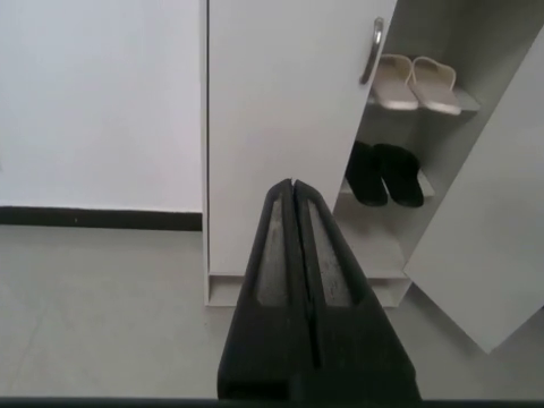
**Question:** Which would the camera see as farther away: the spot at pixel <524, 35> or the spot at pixel <127, 308>?
[A] the spot at pixel <524, 35> [B] the spot at pixel <127, 308>
**Answer:** [B]

**Question:** Which is farther out, the spot at pixel <362, 219> or the spot at pixel <171, 373>?
[A] the spot at pixel <171, 373> [B] the spot at pixel <362, 219>
**Answer:** [B]

**Question:** For the spot at pixel <439, 78> and the spot at pixel <130, 212>, which is farther from the camera?
[A] the spot at pixel <130, 212> [B] the spot at pixel <439, 78>
**Answer:** [A]

**Question:** Is the spot at pixel <57, 163> more than 100 cm from where the picture was taken?
[A] No [B] Yes
**Answer:** [A]

